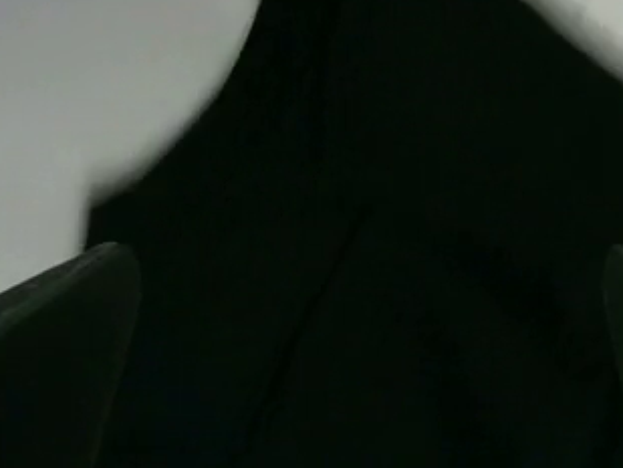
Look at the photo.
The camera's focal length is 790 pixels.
<question>how far away is pixel (x=595, y=384) from the camera in this shot
A. 33.9 cm
B. 48.2 cm</question>
<answer>A.</answer>
<question>Compute the depth of pixel (x=121, y=271) in camera coordinates.
A. 15.0 cm
B. 9.8 cm</question>
<answer>A.</answer>
<question>camera to pixel (x=621, y=424) distance pls
A. 68.5 cm
B. 34.5 cm
C. 24.4 cm
D. 48.6 cm</question>
<answer>B.</answer>
<question>Depth of pixel (x=267, y=458) from the viewer?
A. 76.1 cm
B. 50.8 cm
C. 114.1 cm
D. 33.9 cm</question>
<answer>D.</answer>
